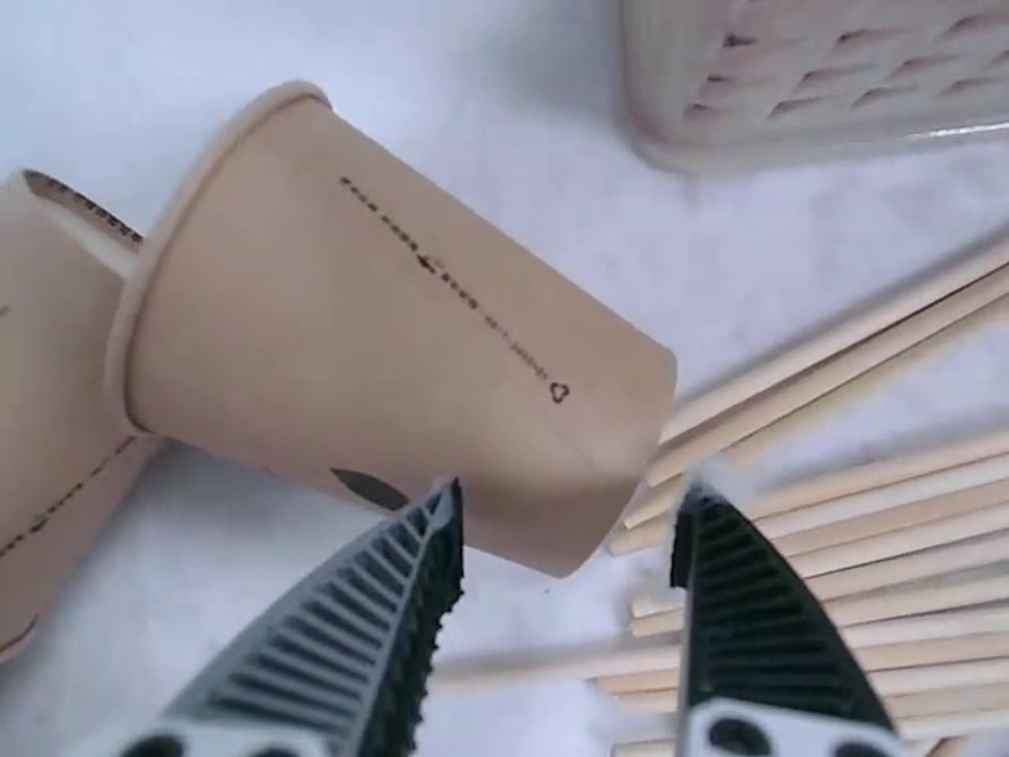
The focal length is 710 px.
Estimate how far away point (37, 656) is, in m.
0.195
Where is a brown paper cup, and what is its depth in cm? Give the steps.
Location: (327, 327)
Edges: (164, 215), (600, 540)
Size in the image = √((600 − 164)² + (540 − 215)²) = 544 px
Physical size ≈ 9.2 cm
Distance from the camera = focal length × physical size / size in the image = 710 × 9.2 / 544 = 12.0 cm
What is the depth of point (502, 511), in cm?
13.2
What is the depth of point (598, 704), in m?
0.180
